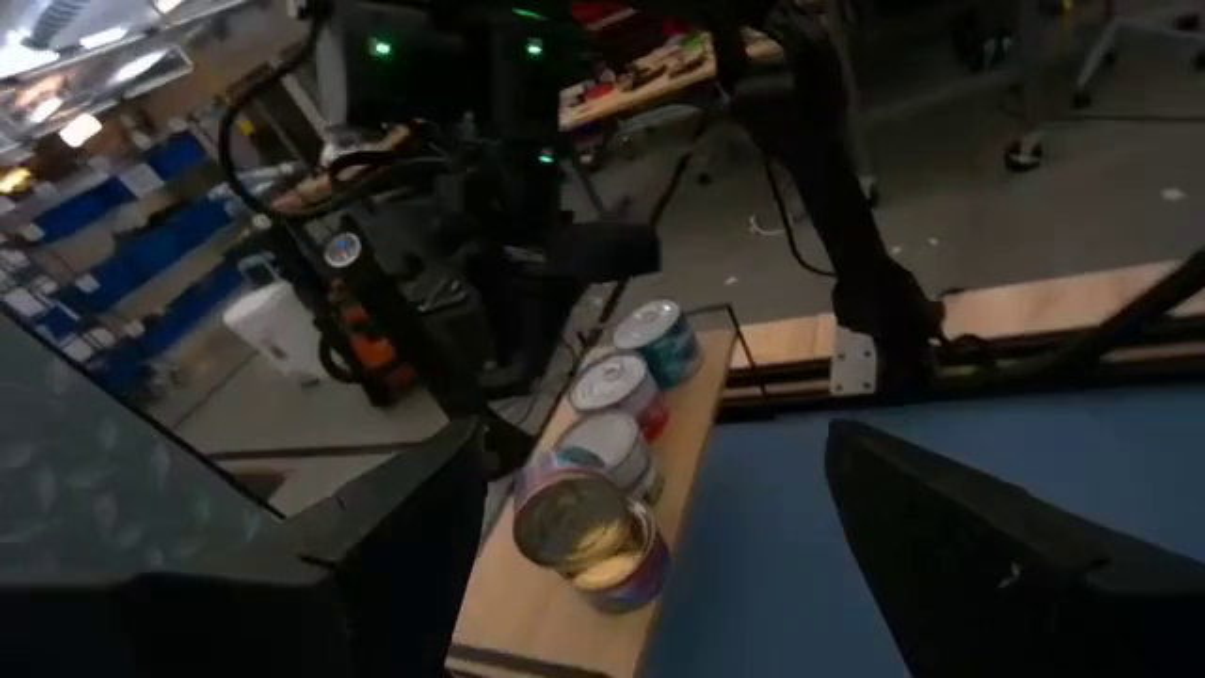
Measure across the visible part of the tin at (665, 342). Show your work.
True span ≈ 9.0 cm
Endpoints: (632, 313), (695, 368)
Span in the image = √((695 − 632)² + (368 − 313)²) = 84 px
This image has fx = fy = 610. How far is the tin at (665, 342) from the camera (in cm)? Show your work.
Distance = focal length × true span ÷ span in the image = 610 × 9.0 ÷ 84 = 65.4 cm
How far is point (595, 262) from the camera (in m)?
0.317
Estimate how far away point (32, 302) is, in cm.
435.4
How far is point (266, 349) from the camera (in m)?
3.459
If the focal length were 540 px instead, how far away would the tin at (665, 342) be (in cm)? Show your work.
Distance = focal length × true span ÷ span in the image = 540 × 9.0 ÷ 84 = 57.9 cm
